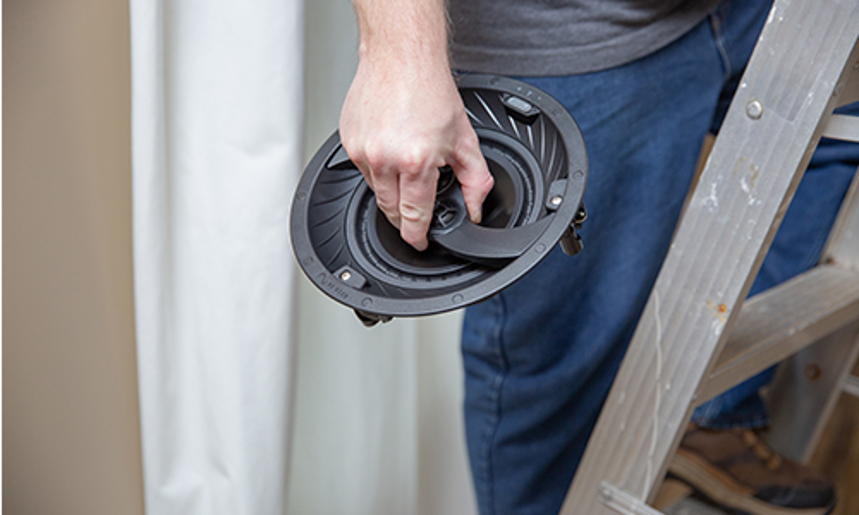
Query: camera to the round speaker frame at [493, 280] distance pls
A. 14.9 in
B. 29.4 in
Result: B
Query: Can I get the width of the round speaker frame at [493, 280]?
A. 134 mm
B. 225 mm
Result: B
